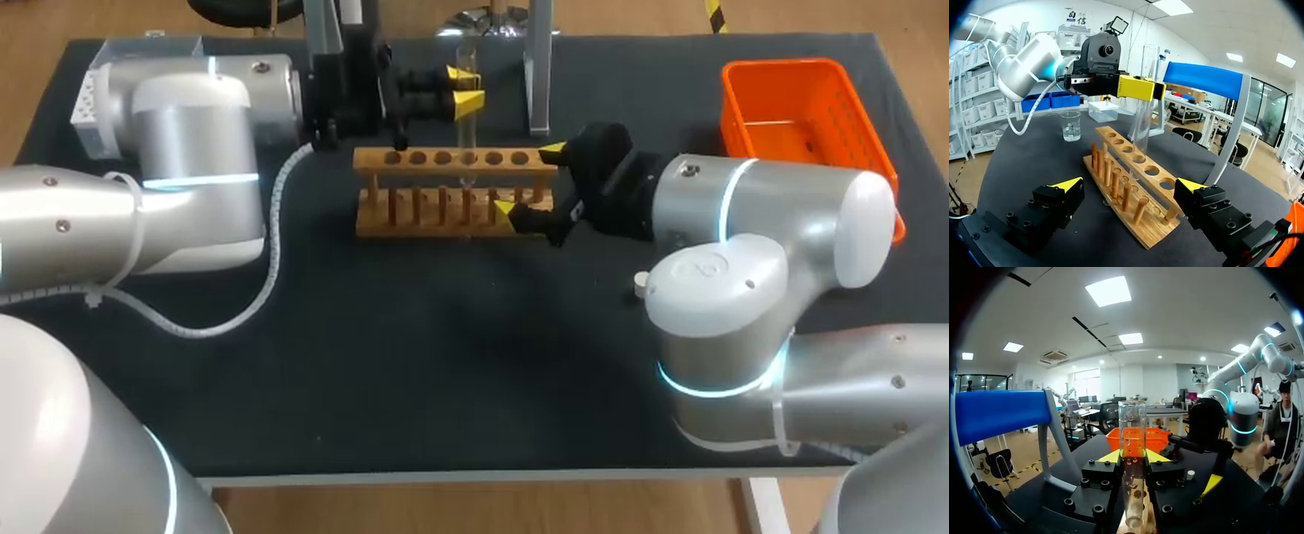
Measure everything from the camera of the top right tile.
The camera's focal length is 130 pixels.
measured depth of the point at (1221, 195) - 0.064 m
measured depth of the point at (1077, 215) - 0.166 m
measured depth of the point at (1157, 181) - 0.149 m
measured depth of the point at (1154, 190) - 0.142 m
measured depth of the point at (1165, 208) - 0.198 m
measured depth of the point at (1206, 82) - 0.239 m
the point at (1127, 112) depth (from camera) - 0.627 m
